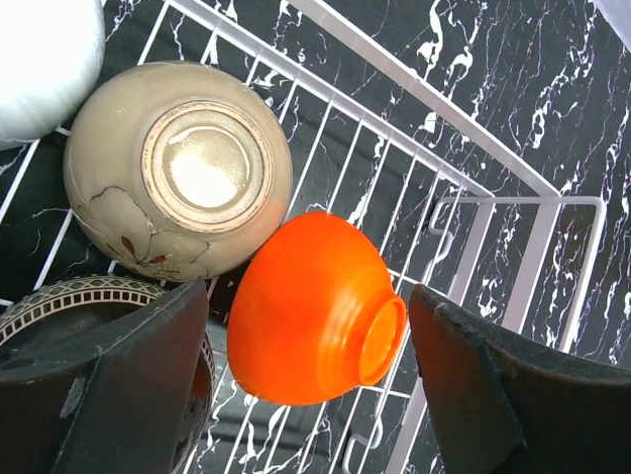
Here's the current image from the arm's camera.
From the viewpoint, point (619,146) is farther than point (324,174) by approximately eight inches.
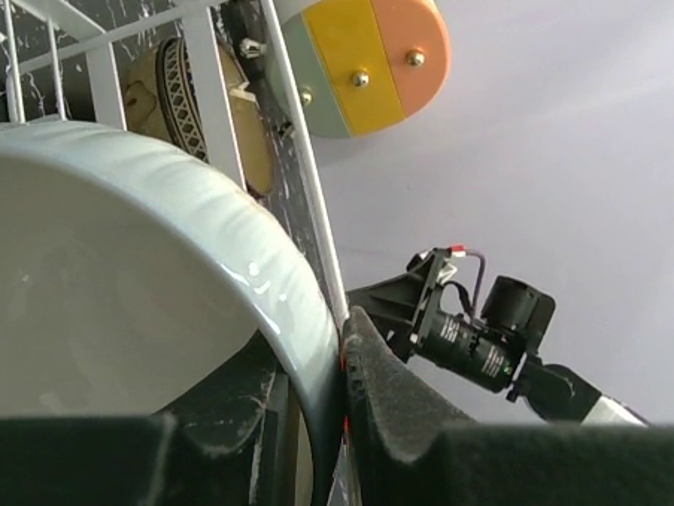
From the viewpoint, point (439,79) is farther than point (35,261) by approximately twenty-five inches.
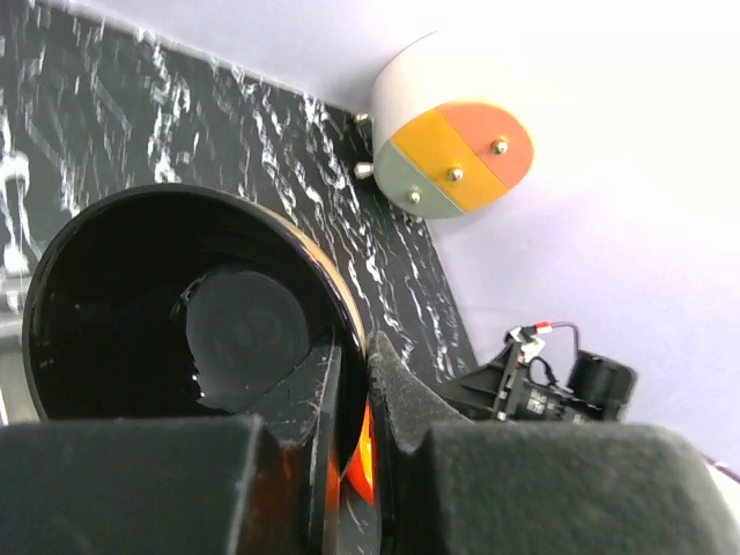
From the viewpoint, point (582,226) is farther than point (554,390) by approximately eight inches.
